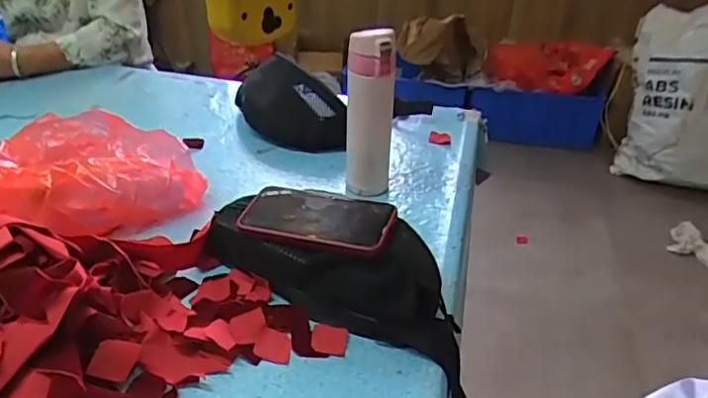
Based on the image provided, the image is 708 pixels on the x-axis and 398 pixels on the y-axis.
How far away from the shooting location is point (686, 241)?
1.86 metres

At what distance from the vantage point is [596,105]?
2.33 m

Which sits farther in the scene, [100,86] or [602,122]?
[602,122]

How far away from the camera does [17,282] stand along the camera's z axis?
0.47 meters

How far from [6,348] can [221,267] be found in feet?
0.75

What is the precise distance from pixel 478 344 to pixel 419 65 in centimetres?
146.7

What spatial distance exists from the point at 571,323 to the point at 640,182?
32.30 inches

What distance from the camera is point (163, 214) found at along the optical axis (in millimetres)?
713

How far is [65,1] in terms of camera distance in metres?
1.19

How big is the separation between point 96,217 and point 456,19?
175.4 centimetres

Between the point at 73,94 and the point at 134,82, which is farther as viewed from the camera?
the point at 134,82

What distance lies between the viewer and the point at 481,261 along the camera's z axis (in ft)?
5.46

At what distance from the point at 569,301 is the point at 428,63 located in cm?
129.2

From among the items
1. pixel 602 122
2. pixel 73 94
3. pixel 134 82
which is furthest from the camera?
pixel 602 122

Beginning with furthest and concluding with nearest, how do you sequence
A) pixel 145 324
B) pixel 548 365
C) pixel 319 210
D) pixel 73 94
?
pixel 548 365
pixel 73 94
pixel 319 210
pixel 145 324

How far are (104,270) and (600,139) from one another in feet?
7.45

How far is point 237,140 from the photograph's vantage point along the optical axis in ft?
2.92

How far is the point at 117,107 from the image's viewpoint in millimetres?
999

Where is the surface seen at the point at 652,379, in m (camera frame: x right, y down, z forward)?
(0.766, 0.464, 1.466)

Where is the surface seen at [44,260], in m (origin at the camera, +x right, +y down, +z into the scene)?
(-0.290, 0.058, 0.534)

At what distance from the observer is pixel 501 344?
1.48 m

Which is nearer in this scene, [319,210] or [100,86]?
[319,210]

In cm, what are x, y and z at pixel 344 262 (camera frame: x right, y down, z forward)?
(-0.9, 6.4, 57.4)
